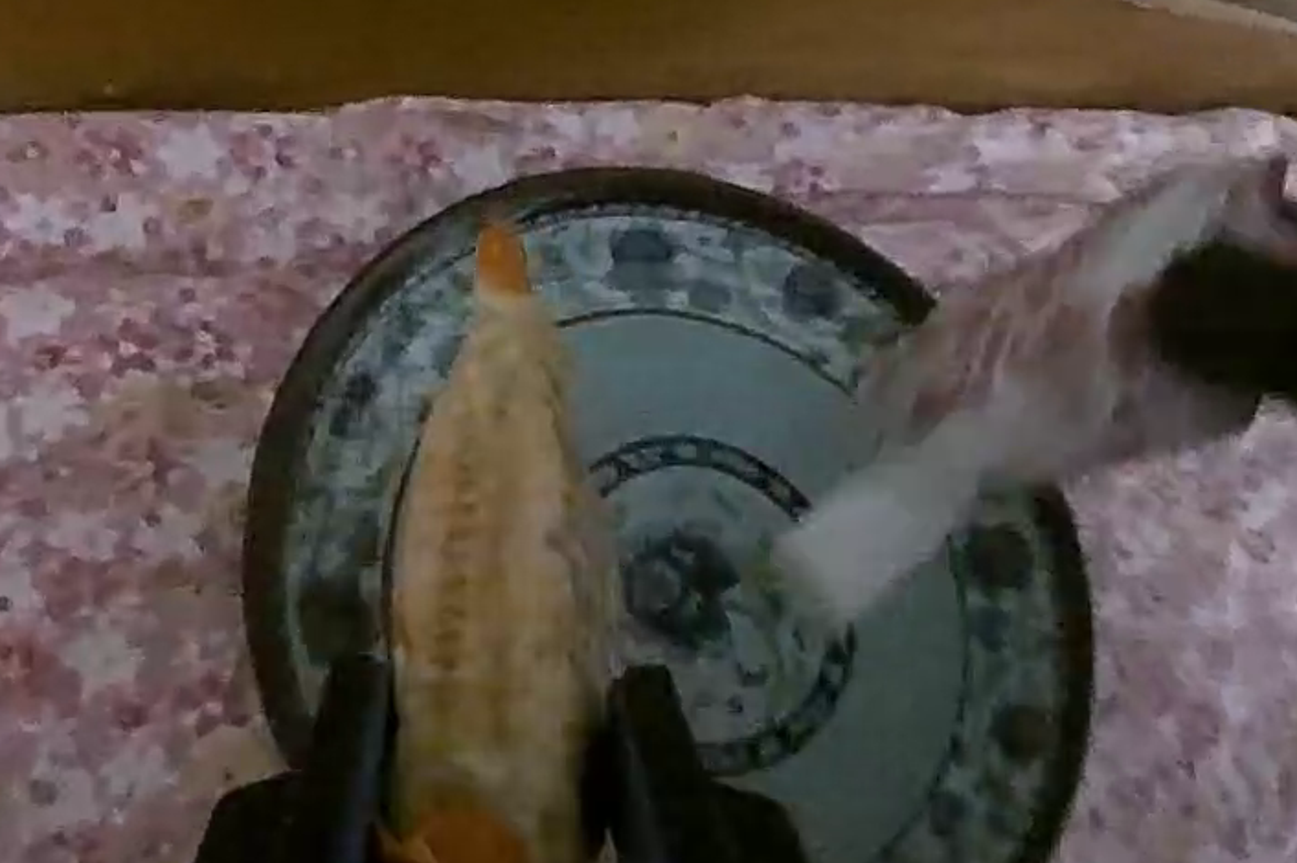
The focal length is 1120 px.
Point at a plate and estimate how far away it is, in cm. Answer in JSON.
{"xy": [1015, 753], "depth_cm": 20.7}
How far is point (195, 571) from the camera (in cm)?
19.1
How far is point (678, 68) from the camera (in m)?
0.24
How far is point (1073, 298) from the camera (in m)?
0.14
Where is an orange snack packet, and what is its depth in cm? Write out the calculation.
Location: (495, 570)
Edge pixels: (384, 642), (612, 658)
Size in pixels = √((612 − 384)² + (658 − 642)²) = 229 px
Physical size ≈ 2.5 cm
Depth = focal length × physical size ÷ size in pixels = 1120 × 2.5 ÷ 229 = 12.2 cm
